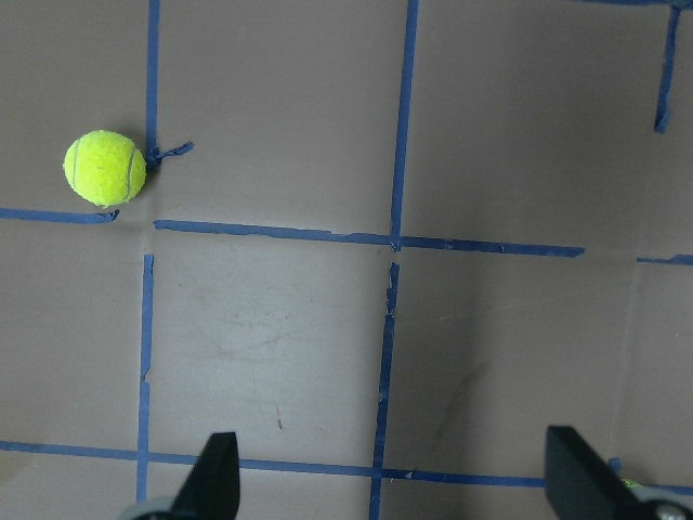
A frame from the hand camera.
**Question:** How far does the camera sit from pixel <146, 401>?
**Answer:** It's roughly 512 mm from the lens.

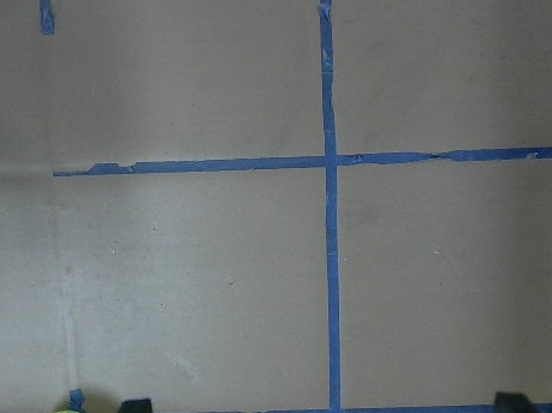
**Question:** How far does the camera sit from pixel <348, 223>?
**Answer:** It's roughly 505 mm from the lens.

